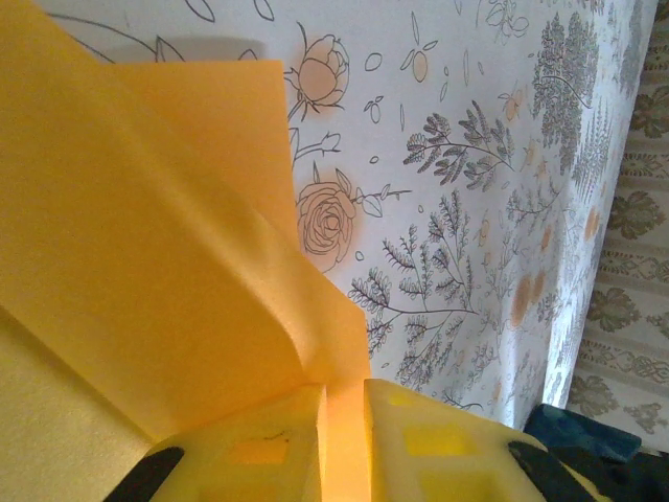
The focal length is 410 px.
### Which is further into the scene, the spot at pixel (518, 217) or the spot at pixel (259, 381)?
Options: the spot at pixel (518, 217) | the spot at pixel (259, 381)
the spot at pixel (518, 217)

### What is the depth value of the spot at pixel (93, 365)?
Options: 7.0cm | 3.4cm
7.0cm

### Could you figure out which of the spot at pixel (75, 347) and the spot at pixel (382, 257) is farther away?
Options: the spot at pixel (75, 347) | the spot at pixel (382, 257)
the spot at pixel (382, 257)

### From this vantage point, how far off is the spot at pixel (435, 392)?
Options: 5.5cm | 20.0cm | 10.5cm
20.0cm

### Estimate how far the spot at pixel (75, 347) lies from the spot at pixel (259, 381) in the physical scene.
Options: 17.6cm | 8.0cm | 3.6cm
3.6cm

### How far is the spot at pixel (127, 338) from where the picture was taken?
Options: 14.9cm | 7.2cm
7.2cm

